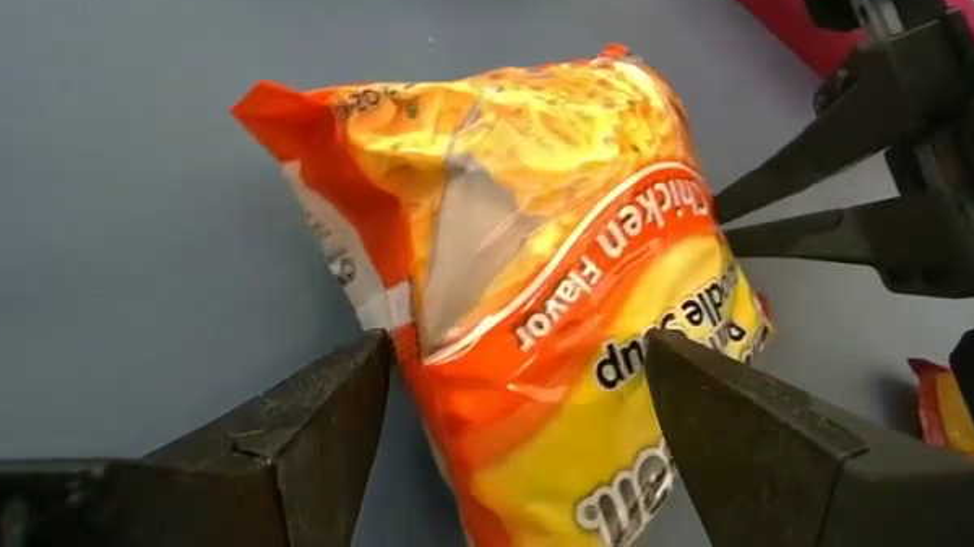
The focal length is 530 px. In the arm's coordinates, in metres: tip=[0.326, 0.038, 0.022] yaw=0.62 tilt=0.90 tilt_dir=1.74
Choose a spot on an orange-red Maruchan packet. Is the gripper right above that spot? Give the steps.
Orange-red Maruchan packet: at (502, 189)
Where the gripper would land: (520, 351)
Error right in the picture ≈ -0.014 m
Error up in the picture ≈ 0.025 m
Picture right, in the arm's axes = (cos(yaw), sin(yaw)) = (cos(0.62), sin(0.62)) = (0.814, 0.581)
Picture up, in the arm's axes = (-sin(yaw), cos(yaw)) = (-0.581, 0.814)
Move = error right · picture right + error up · picture up = -0.014 · (0.814, 0.581) + 0.025 · (-0.581, 0.814) = (-0.026, 0.012) m
Target = tip + move = (0.326, 0.038) + (-0.026, 0.012) = (0.300, 0.050) m
Distance to move = √((-0.026)² + 0.012²) = 0.029 m
Lined up (within 0.02 m)? 0.029 ≥ 0.02, so no
